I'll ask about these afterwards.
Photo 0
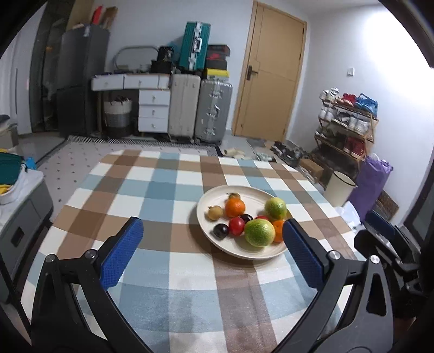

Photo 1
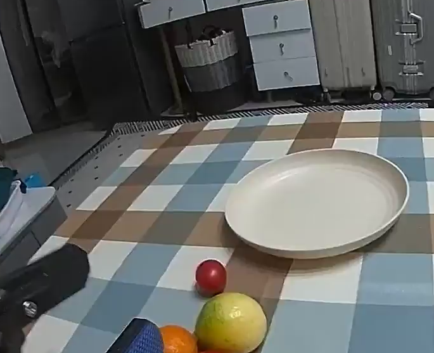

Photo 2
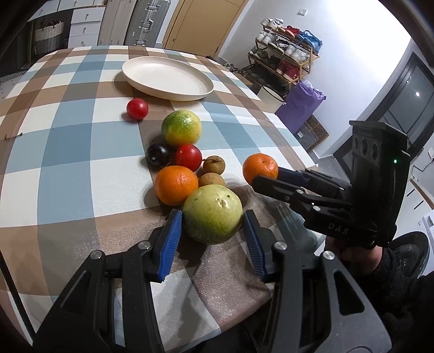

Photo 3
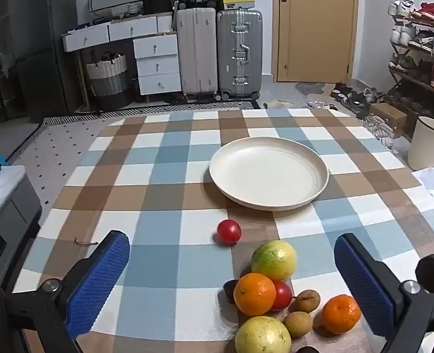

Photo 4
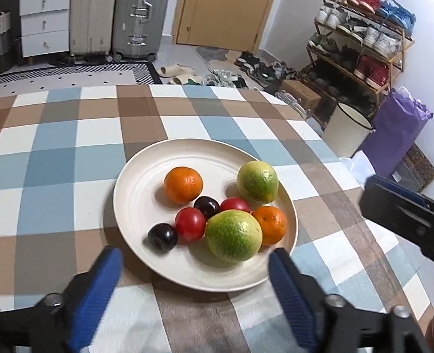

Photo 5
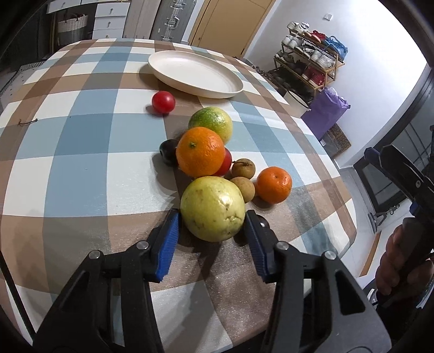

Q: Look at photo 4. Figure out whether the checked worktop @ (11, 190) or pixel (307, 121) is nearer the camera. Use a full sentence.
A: Between pixel (307, 121) and the checked worktop @ (11, 190), the one closer to the camera is the checked worktop @ (11, 190).
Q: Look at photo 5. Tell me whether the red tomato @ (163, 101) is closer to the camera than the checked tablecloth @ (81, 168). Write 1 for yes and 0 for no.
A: 0
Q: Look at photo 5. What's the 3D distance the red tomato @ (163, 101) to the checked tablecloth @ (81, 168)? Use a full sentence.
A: As the crow flies, the red tomato @ (163, 101) to the checked tablecloth @ (81, 168) is 12.2 cm.
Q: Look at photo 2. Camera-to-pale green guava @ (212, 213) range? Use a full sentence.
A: From the lens, the pale green guava @ (212, 213) is about 10.8 cm away.
